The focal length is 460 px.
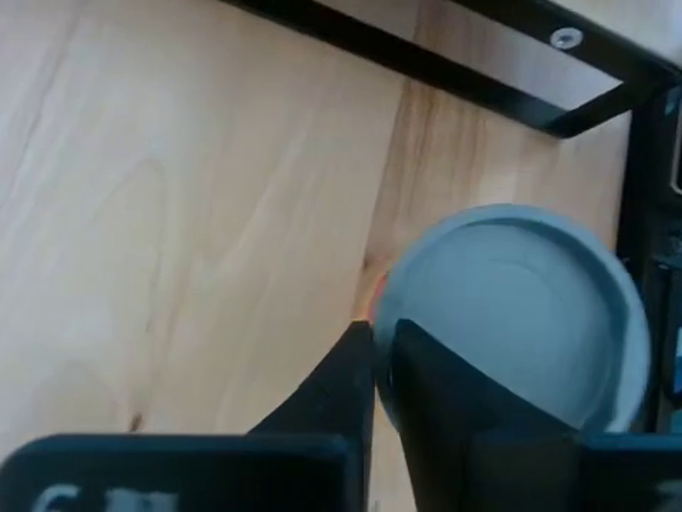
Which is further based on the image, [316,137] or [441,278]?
[316,137]

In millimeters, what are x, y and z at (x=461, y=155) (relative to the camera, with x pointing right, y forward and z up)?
(40, 153, 33)

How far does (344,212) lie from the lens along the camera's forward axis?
0.14 meters

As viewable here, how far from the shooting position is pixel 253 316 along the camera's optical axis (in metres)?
0.13

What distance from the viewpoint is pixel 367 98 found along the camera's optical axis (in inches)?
5.70

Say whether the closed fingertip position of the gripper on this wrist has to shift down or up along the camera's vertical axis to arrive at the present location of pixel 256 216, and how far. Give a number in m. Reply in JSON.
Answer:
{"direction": "up", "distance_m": 0.031}

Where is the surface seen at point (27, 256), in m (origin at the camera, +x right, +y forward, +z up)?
(-0.077, 0.111, 0.000)

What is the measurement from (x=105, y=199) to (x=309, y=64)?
0.07m

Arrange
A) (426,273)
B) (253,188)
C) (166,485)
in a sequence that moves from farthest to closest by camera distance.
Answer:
(253,188)
(426,273)
(166,485)

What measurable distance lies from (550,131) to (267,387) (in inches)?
5.05

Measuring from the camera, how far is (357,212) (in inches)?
5.48

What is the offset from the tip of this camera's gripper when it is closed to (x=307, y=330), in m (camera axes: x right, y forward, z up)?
(-0.018, 0.021, -0.001)

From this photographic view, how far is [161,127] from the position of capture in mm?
125

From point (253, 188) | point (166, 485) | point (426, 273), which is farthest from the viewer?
point (253, 188)

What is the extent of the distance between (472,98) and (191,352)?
11.9 cm

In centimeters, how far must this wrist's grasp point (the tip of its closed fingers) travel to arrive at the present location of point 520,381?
3.7

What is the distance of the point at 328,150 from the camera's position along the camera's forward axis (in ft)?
0.46

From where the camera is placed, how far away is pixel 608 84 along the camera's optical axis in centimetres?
17.2

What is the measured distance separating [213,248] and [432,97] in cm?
8.6

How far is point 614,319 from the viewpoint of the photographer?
0.12 meters

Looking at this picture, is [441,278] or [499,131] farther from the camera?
[499,131]

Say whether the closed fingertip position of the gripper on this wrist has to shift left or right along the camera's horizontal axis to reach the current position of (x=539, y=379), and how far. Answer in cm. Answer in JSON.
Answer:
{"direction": "right", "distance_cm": 4.0}

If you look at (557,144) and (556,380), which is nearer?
(556,380)

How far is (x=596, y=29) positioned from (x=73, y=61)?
0.14 metres

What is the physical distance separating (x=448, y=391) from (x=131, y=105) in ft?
0.36

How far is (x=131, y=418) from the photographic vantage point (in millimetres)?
114

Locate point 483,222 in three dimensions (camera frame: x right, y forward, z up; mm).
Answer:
(35, 114, 8)
